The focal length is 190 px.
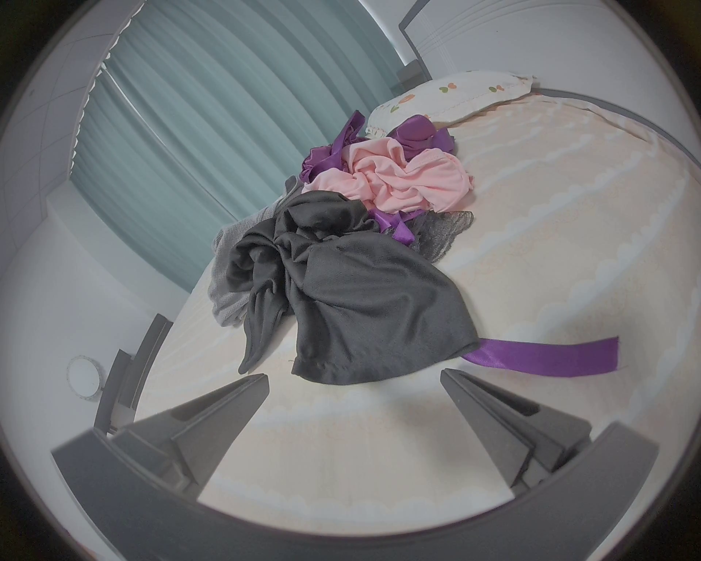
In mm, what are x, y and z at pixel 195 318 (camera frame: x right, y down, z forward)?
(-565, 136, 565)

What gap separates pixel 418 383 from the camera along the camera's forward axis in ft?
0.357

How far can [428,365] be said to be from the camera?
110 mm

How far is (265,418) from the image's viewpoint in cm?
15.4

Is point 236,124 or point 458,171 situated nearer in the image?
point 458,171

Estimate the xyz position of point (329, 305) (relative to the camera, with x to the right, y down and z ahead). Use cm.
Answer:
(-1.9, 2.3, 17.7)

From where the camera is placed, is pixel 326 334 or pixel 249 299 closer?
pixel 326 334

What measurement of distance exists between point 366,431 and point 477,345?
0.091m

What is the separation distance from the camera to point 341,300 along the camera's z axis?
16.5cm

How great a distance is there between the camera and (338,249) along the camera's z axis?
0.182m

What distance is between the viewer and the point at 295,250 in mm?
213

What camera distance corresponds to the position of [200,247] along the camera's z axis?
1.677 metres

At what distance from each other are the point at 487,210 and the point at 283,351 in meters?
0.262

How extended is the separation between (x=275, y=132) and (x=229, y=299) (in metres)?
1.327

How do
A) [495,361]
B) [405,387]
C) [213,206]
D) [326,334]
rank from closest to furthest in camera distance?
[495,361] → [405,387] → [326,334] → [213,206]

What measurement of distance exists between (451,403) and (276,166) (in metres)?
1.569

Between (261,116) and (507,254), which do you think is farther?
(261,116)

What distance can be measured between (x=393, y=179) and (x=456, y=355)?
0.195 meters

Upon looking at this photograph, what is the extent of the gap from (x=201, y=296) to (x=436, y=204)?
957mm

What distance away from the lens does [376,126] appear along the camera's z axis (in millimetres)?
594

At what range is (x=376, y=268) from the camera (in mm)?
159

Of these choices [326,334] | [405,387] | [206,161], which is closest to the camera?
[405,387]

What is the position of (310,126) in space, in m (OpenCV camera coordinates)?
(-0.263, -1.036, 1.034)
